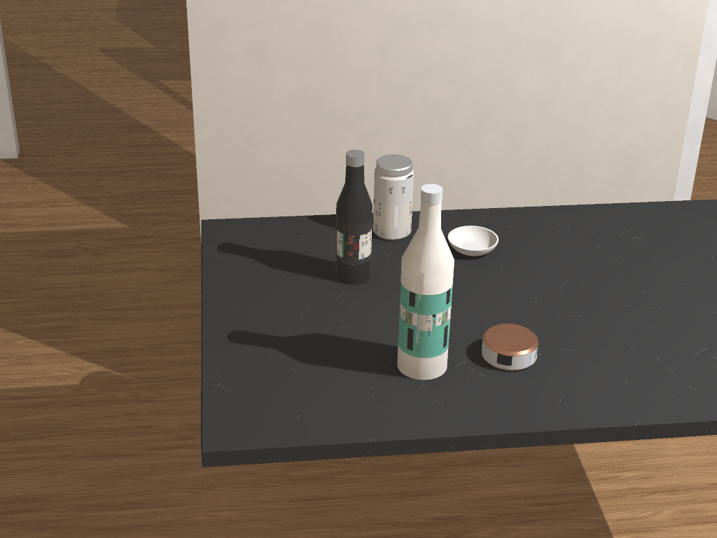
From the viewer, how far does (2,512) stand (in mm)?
2345

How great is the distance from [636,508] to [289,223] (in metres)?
0.949

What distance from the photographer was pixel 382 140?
92.52 inches

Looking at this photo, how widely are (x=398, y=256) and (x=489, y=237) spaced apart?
6.75 inches

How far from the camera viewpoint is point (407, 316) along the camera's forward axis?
5.500 ft

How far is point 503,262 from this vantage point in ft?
6.642

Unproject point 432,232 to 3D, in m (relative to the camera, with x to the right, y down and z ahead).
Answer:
(0.104, -0.052, 1.617)

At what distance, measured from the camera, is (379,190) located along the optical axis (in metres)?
2.038

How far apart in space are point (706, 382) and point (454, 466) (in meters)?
0.863

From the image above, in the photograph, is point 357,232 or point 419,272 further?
point 357,232

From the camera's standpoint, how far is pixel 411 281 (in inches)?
64.68

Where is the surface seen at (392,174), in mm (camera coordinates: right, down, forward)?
(60, -165, 2014)

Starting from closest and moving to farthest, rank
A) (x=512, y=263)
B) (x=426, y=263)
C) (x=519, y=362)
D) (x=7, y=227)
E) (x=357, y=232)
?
(x=426, y=263), (x=519, y=362), (x=357, y=232), (x=512, y=263), (x=7, y=227)

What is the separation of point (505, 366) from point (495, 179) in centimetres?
77.0

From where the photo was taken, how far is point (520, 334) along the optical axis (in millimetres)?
1768

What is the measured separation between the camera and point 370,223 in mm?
1908

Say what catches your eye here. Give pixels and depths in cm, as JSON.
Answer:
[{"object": "jar", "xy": [393, 197], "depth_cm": 203.4}, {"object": "can", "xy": [510, 347], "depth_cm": 173.8}]
